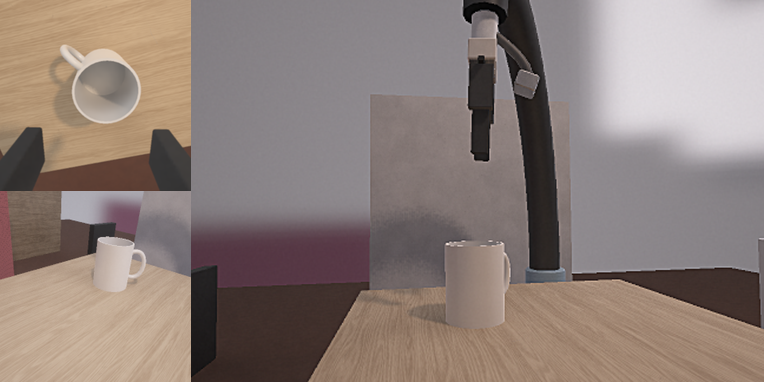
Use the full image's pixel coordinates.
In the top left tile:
Question: Which is the more faraway one, the mug @ 103,84 or the surface at 81,97?
Answer: mug @ 103,84

Question: Say how far the mug @ 103,84 is from the surface at 161,114. Use cm.
Answer: 12.6

Question: what depth is the surface at 151,116 at
Use cm.
Answer: 36.4

